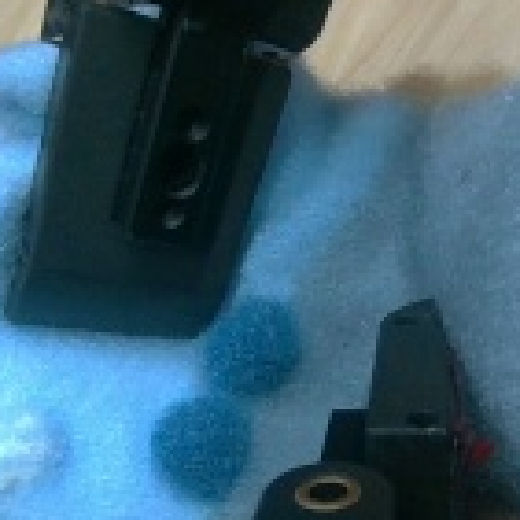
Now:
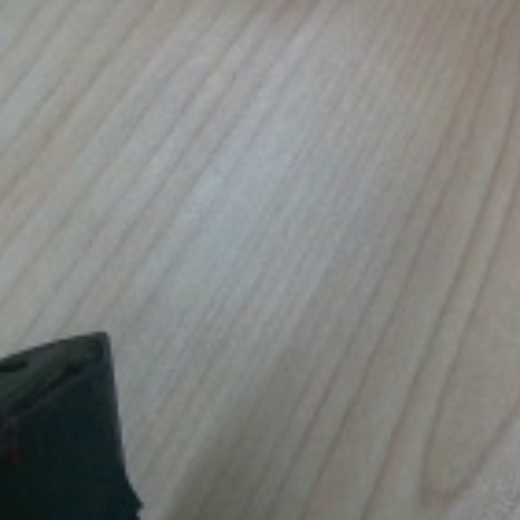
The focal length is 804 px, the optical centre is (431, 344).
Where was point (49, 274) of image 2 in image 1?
out of view
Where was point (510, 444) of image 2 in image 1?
out of view
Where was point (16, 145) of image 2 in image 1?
out of view
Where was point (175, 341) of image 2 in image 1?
out of view
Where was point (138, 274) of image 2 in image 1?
out of view
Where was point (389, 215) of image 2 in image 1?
out of view
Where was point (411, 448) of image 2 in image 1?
out of view
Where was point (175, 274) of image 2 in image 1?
out of view
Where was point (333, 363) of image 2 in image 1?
out of view
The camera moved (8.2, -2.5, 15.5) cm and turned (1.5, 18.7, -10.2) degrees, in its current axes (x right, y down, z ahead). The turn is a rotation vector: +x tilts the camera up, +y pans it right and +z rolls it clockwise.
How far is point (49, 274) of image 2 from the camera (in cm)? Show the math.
Match in image 1: out of view, so can't triangulate
Depth by eye ≈ 11.8 cm
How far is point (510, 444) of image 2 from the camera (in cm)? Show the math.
Match in image 1: out of view, so can't triangulate
Depth by eye ≈ 11.4 cm
